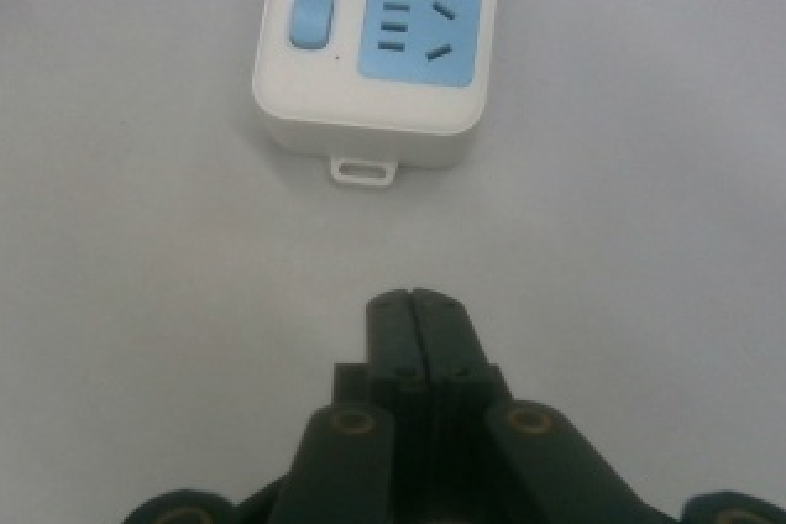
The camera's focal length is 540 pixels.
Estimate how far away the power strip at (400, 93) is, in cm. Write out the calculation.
Real span: about 6.9 cm
Edge pixels: (255, 93), (485, 93)
Span in the image = 485 - 255 = 230 px
Distance from the camera = focal length * real span / span in the image = 540 * 6.9 / 230 = 16.2 cm
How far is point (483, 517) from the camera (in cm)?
7.4
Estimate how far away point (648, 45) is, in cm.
19.0
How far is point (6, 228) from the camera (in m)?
0.188
